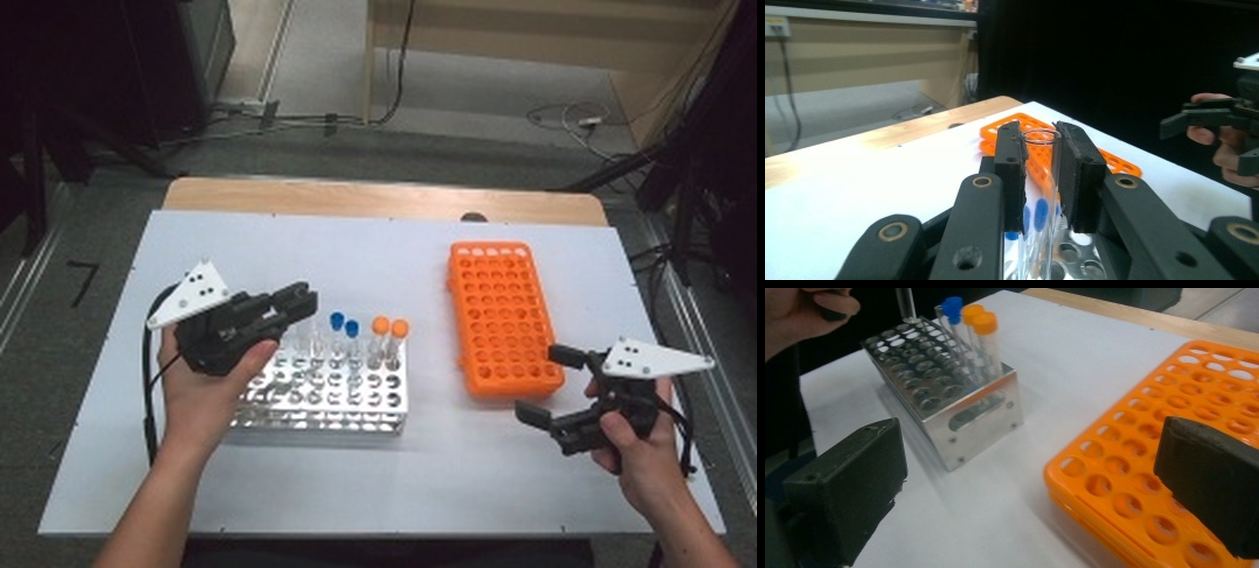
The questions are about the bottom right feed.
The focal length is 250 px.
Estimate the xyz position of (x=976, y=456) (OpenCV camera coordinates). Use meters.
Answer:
(-0.038, 0.031, 0.275)

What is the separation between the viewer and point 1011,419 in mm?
282

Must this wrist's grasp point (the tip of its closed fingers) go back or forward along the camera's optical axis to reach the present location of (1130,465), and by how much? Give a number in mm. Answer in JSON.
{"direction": "forward", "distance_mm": 69}

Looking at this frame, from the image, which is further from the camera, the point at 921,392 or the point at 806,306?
the point at 806,306

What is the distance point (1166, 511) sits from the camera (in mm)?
156

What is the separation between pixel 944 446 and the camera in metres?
0.242

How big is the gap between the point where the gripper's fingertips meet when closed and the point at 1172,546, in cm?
10.6

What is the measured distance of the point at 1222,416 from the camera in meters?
0.199

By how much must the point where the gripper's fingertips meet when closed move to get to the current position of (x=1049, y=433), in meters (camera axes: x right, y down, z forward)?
(0.033, -0.001, 0.169)

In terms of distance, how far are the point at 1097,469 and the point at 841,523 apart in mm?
162

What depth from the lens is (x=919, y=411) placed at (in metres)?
0.225

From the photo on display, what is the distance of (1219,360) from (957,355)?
0.898 ft

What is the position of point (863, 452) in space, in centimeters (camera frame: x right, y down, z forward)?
(-3.9, 0.7, 6.7)

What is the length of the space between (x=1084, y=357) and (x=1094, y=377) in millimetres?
51

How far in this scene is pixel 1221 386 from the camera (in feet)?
0.738

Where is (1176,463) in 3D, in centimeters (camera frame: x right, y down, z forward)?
(5.1, 1.1, 7.7)

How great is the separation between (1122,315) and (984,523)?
0.471 m

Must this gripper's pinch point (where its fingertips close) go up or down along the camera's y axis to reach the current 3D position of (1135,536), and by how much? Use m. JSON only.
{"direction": "down", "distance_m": 0.058}

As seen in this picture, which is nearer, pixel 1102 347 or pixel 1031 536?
pixel 1031 536

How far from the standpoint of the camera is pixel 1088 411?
11.65 inches

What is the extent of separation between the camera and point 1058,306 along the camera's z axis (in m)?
0.523

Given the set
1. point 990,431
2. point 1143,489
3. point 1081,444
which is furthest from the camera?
point 990,431

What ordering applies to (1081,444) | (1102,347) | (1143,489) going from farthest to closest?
(1102,347) > (1081,444) > (1143,489)

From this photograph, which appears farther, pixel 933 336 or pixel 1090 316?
pixel 1090 316

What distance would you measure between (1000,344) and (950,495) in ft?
0.952

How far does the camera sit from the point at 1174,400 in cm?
22.1

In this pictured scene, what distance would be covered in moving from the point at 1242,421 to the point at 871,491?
9.92 inches
